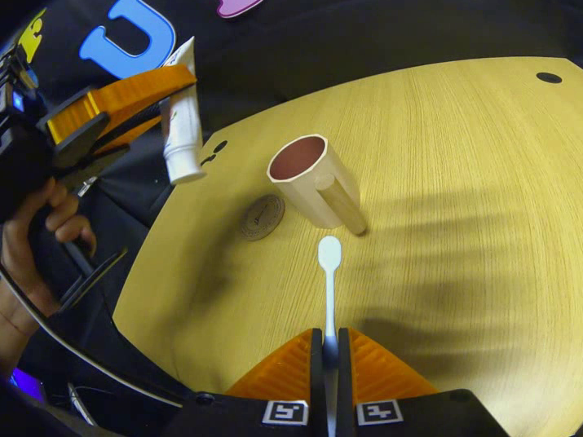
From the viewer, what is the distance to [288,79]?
0.581 meters

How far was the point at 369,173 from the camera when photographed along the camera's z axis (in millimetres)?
342

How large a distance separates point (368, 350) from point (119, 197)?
115.2cm

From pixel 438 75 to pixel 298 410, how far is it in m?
0.597

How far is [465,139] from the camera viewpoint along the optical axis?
0.282 metres

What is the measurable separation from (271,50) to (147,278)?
0.635 meters

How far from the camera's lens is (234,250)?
0.402 meters

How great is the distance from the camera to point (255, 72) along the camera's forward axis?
1.859 ft

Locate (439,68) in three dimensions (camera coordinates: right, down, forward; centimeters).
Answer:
(30.0, -36.6, 41.0)

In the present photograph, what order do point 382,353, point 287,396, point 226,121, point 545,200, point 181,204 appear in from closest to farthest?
point 287,396 < point 382,353 < point 545,200 < point 181,204 < point 226,121

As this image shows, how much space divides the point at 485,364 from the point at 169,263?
54.0 cm

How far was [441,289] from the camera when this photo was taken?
20.2cm

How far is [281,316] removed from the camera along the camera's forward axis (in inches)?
11.11

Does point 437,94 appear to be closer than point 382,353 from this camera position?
No

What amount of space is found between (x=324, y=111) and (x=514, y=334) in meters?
0.550

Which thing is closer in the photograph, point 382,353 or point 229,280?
point 382,353

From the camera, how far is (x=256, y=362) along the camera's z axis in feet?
0.857

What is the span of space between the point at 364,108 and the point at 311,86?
0.716 feet

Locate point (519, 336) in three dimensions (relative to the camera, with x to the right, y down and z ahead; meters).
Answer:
(0.180, 0.111, 0.132)

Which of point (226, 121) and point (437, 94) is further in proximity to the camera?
point (226, 121)

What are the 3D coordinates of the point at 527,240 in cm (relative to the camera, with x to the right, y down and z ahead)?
(21.7, 2.3, 17.3)

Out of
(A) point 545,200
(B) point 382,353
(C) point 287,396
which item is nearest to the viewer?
(C) point 287,396

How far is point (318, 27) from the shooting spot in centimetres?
40.7
